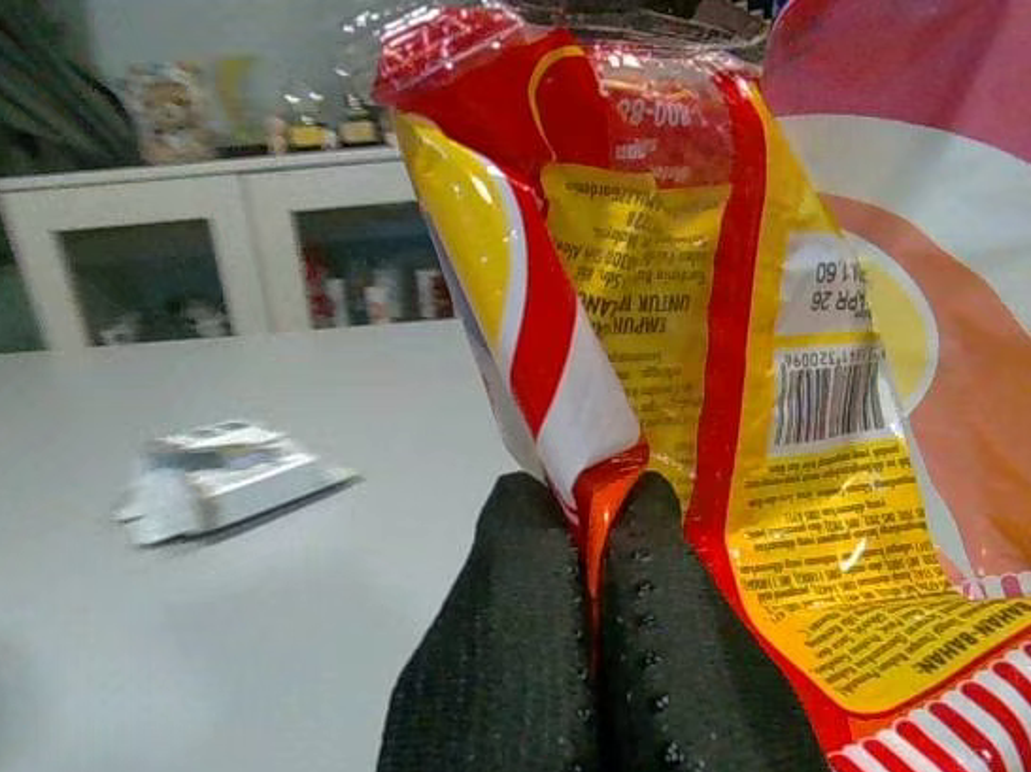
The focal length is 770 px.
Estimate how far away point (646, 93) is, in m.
0.110
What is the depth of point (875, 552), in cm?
13.9
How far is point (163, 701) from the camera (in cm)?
28.7
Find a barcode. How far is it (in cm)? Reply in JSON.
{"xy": [826, 401], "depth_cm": 13.8}
